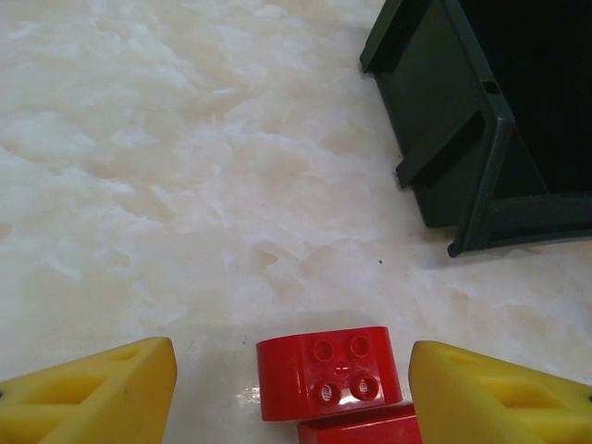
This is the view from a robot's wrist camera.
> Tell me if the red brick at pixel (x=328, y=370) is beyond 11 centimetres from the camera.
Yes
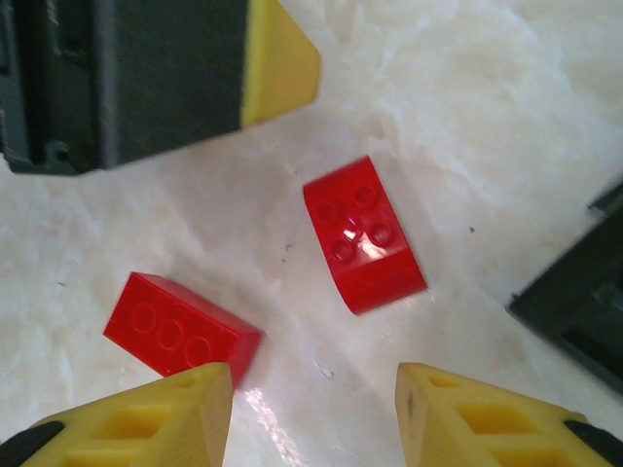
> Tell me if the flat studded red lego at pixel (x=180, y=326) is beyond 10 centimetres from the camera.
Yes
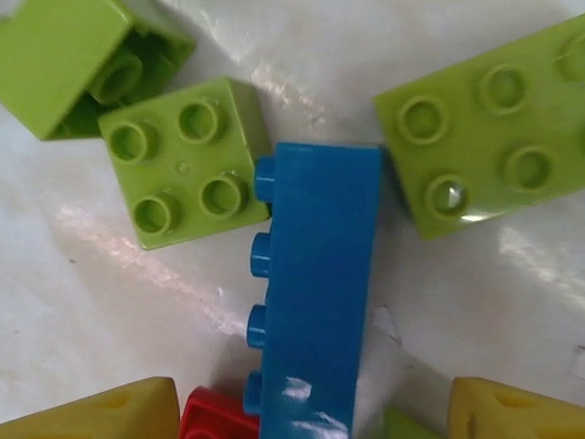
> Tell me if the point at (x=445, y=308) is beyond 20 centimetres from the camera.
No
